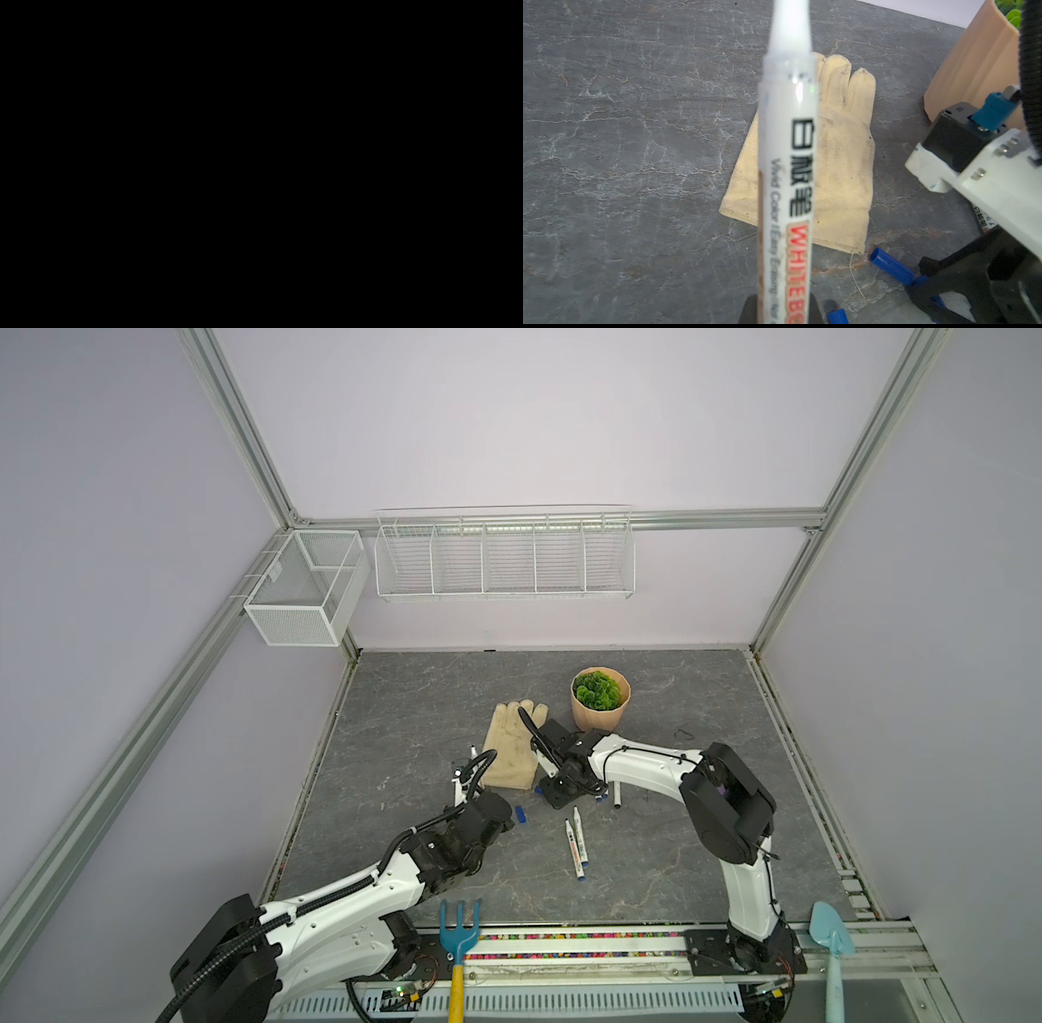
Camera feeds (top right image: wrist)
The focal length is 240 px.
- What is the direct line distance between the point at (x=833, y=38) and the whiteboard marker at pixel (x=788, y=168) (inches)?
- 15.4 in
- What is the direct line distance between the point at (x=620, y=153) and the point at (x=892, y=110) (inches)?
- 12.5 in
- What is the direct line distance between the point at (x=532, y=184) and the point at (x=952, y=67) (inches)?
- 16.6 in
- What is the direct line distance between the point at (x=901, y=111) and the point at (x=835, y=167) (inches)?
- 5.7 in
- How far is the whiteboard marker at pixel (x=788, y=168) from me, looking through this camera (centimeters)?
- 5.0 cm
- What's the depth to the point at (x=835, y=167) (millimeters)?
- 253 mm
